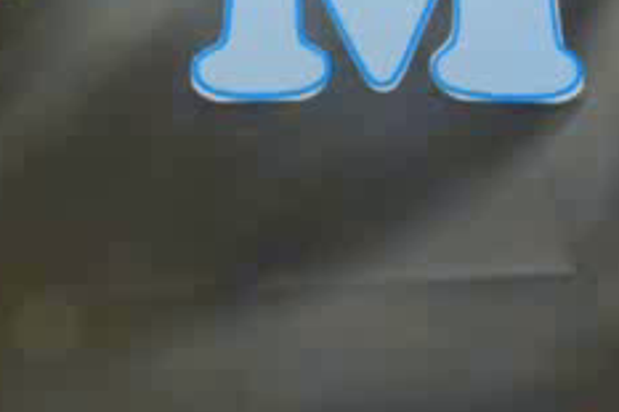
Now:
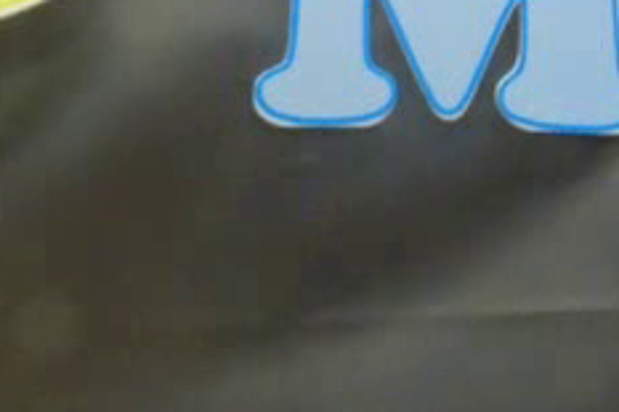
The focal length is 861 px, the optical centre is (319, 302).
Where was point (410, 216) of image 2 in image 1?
[351, 186]
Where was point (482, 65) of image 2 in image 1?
[415, 39]
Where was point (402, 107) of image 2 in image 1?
[336, 81]
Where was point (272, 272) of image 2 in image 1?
[213, 241]
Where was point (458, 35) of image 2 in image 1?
[390, 11]
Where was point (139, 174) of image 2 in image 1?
[86, 151]
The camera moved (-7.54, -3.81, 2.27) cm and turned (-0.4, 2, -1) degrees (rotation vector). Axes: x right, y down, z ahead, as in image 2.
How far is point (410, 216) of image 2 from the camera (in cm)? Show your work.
In image 1: (351, 186)
Lens distortion: too large to triangulate
Depth ~ 70.7 cm
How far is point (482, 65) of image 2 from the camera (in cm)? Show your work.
In image 1: (415, 39)
Lens distortion: too large to triangulate
Depth ~ 70.6 cm
